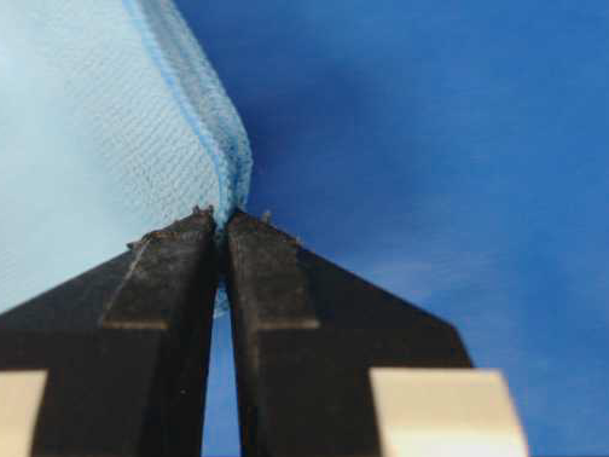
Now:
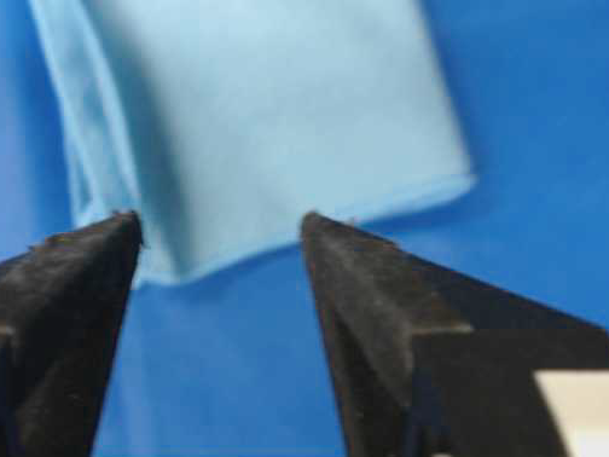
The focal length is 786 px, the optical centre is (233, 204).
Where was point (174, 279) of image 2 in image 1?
out of view
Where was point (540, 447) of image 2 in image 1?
on the gripper
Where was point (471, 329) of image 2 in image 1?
on the gripper
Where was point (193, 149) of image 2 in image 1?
out of view
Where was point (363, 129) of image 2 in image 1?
out of view
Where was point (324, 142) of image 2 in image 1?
out of view
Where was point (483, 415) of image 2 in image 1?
on the gripper
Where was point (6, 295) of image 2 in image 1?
on the gripper
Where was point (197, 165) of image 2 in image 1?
out of view
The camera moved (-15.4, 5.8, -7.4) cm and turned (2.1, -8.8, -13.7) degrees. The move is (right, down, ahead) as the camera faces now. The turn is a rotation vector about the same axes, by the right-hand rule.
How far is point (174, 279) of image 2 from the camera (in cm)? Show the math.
Match in image 1: out of view, so can't triangulate
Depth by eye ~ 29.5 cm
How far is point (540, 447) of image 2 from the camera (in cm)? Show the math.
Match in image 1: it moves with the camera, so can't triangulate
Depth by eye ~ 6.9 cm
